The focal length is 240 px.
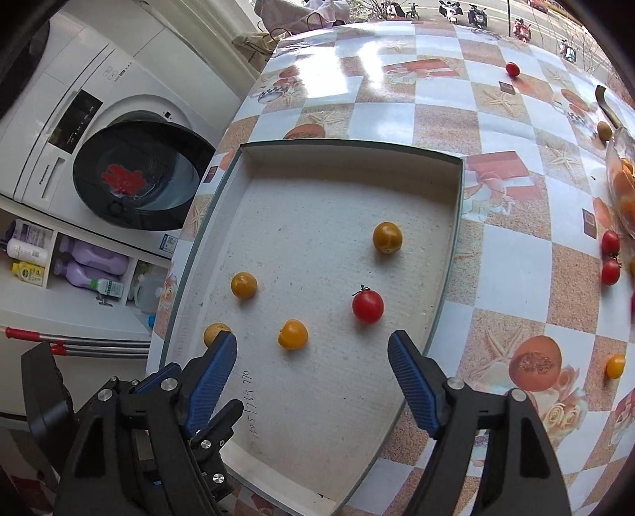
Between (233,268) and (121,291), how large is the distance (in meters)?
0.870

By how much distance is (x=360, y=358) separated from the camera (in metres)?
0.163

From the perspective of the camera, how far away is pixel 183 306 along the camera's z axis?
0.218 metres

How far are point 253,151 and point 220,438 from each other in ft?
0.837

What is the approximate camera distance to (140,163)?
454 millimetres

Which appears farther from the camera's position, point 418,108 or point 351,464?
point 418,108

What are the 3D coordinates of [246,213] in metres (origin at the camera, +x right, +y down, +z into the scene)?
(-0.067, -0.059, 0.238)

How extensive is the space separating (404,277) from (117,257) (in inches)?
38.47

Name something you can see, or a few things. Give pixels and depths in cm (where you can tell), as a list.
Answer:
- table (516, 278): 13.0 cm
- tray (449, 254)
- red cherry tomato (367, 306): 15.4 cm

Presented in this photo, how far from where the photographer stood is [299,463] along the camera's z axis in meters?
0.158

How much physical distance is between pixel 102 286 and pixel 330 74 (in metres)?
0.983

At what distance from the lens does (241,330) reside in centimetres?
20.7

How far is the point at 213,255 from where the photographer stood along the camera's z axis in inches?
9.28

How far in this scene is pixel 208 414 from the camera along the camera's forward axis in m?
0.073

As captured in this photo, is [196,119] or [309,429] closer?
[309,429]

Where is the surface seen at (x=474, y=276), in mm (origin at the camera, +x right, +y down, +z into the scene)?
(116, 4, 145)

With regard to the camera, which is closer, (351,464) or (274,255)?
(351,464)

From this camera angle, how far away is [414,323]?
0.154 meters
